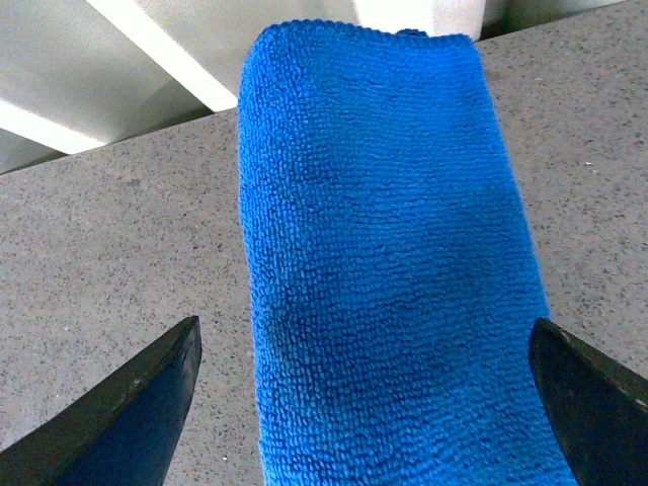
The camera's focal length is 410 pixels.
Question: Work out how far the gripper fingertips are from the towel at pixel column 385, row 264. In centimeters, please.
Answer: 2.7

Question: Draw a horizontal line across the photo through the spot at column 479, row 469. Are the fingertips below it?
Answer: no

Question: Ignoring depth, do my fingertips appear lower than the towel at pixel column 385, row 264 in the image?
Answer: yes

